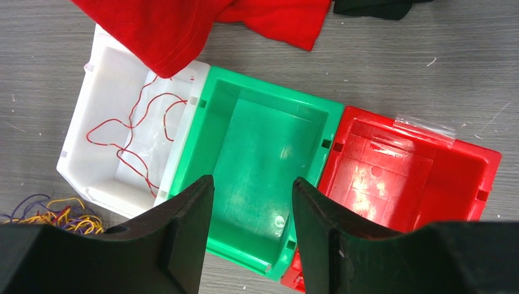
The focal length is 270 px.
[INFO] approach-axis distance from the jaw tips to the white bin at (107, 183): 9.0 centimetres
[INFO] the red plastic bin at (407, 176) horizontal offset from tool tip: 16.1 centimetres to the right
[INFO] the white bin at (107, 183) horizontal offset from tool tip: 17.5 centimetres to the left
